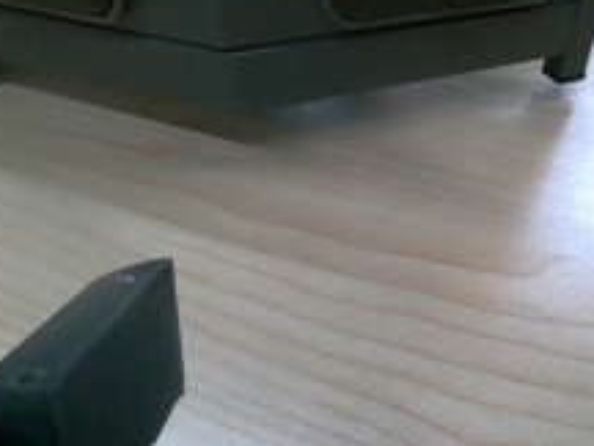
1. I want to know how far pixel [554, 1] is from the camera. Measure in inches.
7.5 inches
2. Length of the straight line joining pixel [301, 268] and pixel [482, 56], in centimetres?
9.7 centimetres
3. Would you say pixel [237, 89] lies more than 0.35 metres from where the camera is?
nope
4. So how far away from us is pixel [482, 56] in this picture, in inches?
7.6 inches
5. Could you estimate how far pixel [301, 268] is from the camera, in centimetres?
15.8 centimetres
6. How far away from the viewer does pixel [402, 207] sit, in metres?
0.172 metres
